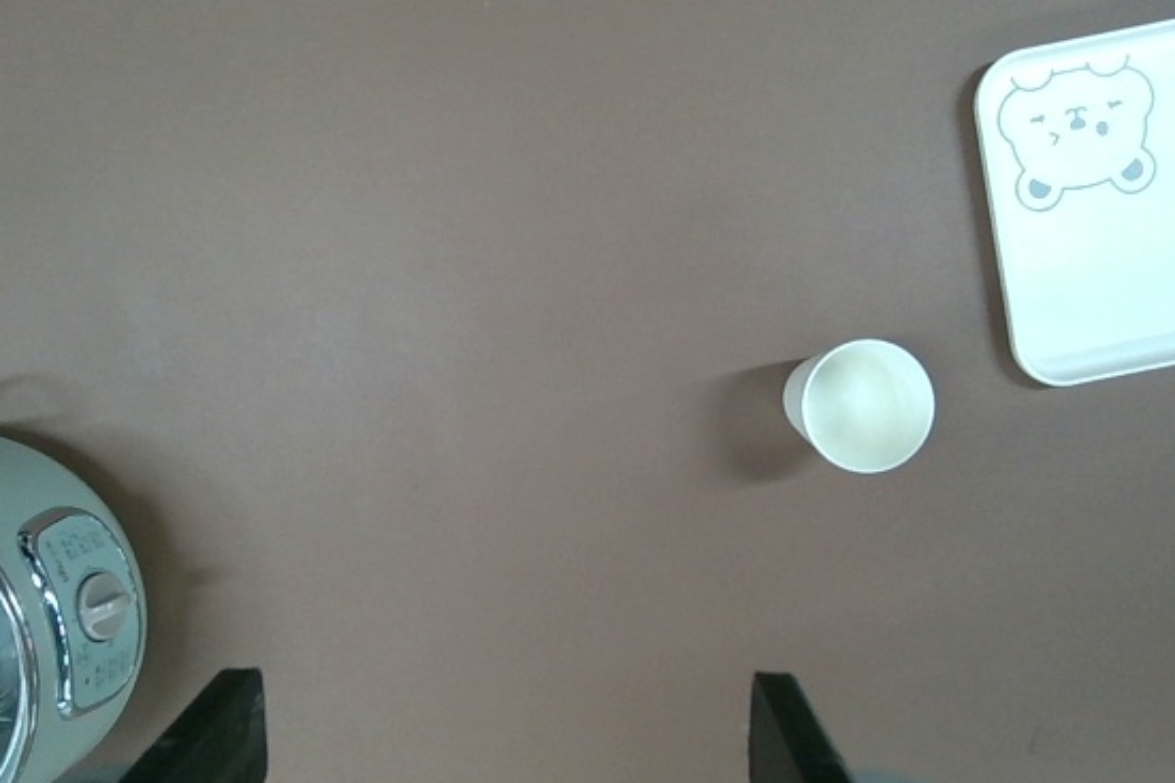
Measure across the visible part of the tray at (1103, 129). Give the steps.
Actual size: about 22.2 cm
Edge pixels: (1100, 35), (1152, 368)
Apparent size = sqrt((1152 - 1100)^2 + (368 - 35)^2) = 337 px
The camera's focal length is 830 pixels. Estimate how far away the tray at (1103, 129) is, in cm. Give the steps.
Distance from the camera = focal length * actual size / apparent size = 830 * 22.2 / 337 = 54.7 cm
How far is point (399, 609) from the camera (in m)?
0.57
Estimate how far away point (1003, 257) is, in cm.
54.5
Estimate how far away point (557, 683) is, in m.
0.58
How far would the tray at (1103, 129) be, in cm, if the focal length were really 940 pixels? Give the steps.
Distance from the camera = focal length * actual size / apparent size = 940 * 22.2 / 337 = 61.9 cm
